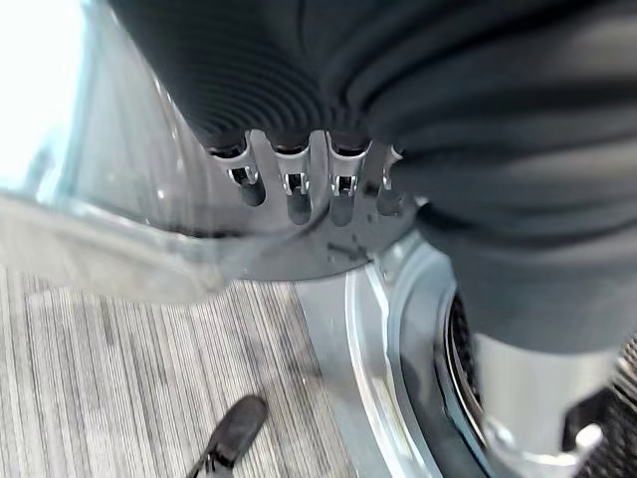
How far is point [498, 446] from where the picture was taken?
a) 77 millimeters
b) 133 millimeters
a)
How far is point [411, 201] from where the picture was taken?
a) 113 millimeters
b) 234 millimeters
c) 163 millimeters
b)
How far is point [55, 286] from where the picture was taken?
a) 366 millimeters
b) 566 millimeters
b)
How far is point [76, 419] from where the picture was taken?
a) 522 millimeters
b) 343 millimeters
a)
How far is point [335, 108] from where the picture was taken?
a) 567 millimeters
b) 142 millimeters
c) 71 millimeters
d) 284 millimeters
c)
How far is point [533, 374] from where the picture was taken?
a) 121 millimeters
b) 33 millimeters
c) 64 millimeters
c)
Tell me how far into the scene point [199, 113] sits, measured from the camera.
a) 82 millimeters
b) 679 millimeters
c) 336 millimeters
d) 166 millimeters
a)
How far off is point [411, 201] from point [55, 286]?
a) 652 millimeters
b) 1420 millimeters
a)
